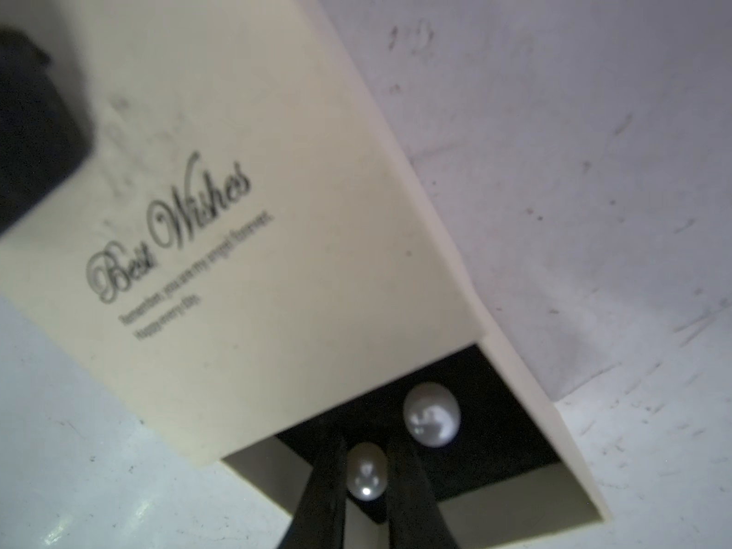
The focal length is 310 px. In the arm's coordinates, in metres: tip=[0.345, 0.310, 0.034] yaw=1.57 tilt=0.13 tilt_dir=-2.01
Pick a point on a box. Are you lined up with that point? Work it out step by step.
Box: at (238, 267)
Going straight down, the gripper lands at: (365, 447)
Offset right in the picture ~ -0.020 m
Offset up in the picture ~ 0.064 m
Picture right, in the arm's axes = (cos(yaw), sin(yaw)) = (cos(1.57), sin(1.57)) = (0.001, 1.000)
Picture up, in the arm's axes = (-sin(yaw), cos(yaw)) = (-1.000, 0.001)
Move = offset right * picture right + offset up * picture up = -0.020 * (0.001, 1.000) + 0.064 * (-1.000, 0.001) = (-0.064, -0.020) m
Goal = tip + move = (0.345, 0.310) + (-0.064, -0.020) = (0.281, 0.290) m
Distance to move = sqrt((-0.064)**2 + (-0.020)**2) = 0.067 m
Lined up (within 0.02 m)? 0.067 >= 0.02, so no
